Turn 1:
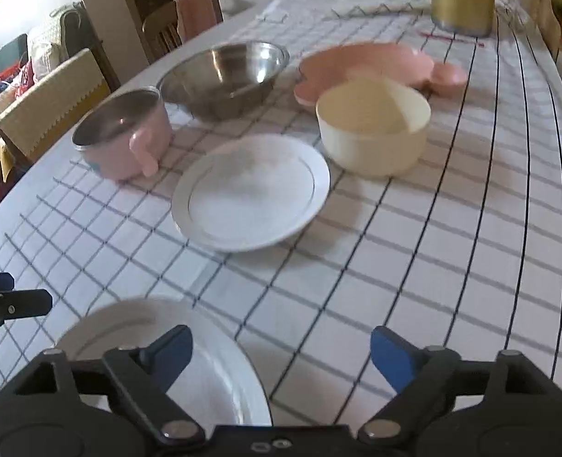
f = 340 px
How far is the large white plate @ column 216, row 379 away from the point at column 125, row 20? 253.2 cm.
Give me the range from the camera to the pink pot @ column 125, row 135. 34.0 cm.
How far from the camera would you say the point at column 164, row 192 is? 37.7 cm.
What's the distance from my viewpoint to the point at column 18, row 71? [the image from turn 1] 196.3 cm.
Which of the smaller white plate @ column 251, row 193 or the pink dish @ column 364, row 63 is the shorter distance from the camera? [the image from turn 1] The smaller white plate.
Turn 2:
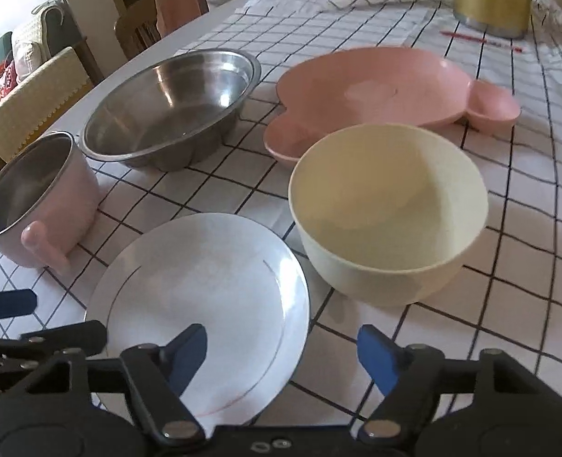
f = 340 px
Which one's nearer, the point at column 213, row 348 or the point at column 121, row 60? The point at column 213, row 348.
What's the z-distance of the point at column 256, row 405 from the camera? 16.7 cm.
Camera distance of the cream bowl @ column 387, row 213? 23.9 cm.
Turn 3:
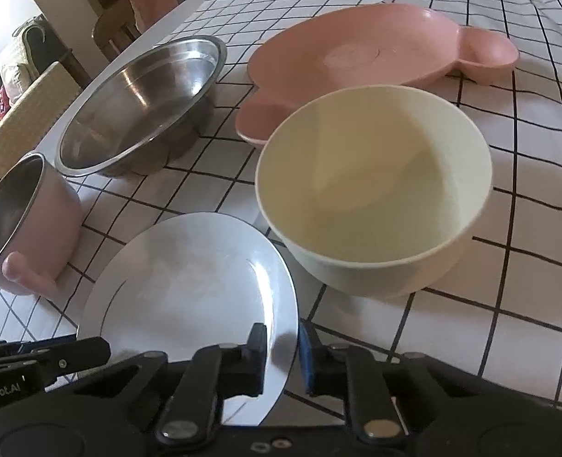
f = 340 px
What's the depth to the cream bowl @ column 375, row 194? 20.8 cm.
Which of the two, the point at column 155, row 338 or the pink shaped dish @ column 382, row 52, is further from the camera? The pink shaped dish @ column 382, row 52.
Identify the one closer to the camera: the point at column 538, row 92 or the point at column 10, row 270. The point at column 10, row 270.
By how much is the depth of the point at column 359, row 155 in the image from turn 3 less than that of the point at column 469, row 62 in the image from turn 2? 16.5 cm.
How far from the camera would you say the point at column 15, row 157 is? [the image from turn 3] 141.8 cm.
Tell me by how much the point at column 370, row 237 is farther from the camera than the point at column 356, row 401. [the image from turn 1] 8.4 cm.
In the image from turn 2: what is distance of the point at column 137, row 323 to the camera 22.3 cm.
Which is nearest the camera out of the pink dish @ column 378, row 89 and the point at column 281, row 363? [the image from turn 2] The point at column 281, row 363.
